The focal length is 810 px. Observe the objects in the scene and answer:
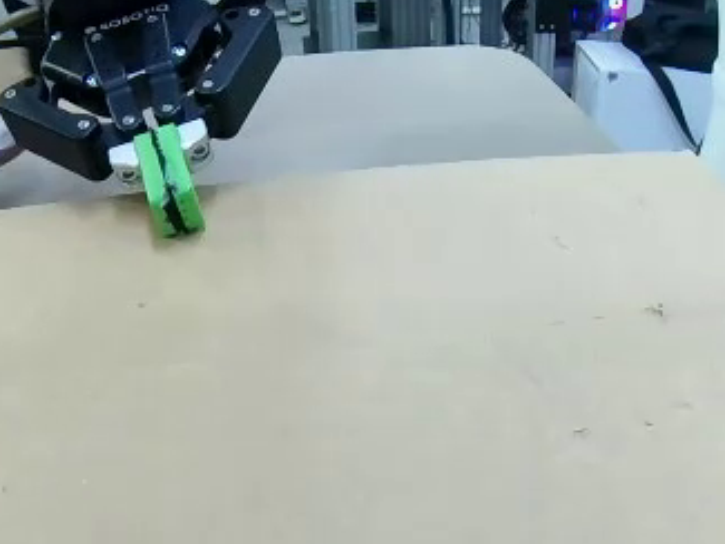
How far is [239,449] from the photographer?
0.204 m

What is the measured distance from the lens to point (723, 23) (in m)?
0.647

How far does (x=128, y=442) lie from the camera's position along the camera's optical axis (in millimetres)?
206

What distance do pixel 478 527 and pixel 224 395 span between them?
84 mm

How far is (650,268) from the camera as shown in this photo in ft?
0.886

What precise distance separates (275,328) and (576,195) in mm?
143

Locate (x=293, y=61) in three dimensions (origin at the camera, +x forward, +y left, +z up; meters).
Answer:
(0.762, 0.063, 0.205)

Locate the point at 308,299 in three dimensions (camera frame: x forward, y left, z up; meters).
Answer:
(0.250, 0.016, -0.009)

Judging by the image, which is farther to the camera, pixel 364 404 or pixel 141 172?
pixel 141 172

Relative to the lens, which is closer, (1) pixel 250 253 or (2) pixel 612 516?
(2) pixel 612 516

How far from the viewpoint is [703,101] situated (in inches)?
73.42

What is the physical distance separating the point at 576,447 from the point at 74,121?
0.228 meters

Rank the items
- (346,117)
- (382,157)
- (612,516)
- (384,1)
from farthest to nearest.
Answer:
(384,1)
(346,117)
(382,157)
(612,516)

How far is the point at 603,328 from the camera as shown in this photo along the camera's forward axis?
0.244m

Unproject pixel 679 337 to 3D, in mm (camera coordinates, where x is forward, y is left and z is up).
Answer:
(232, -96, -18)

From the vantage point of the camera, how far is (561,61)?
229.4cm

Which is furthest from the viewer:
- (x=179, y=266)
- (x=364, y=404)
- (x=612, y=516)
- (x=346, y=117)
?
(x=346, y=117)

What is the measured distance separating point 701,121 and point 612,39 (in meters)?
0.519

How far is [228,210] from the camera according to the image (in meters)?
0.308

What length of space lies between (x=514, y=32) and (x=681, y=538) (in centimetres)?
226.7

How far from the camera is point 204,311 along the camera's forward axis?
25.6 cm

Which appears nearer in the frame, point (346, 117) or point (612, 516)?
point (612, 516)
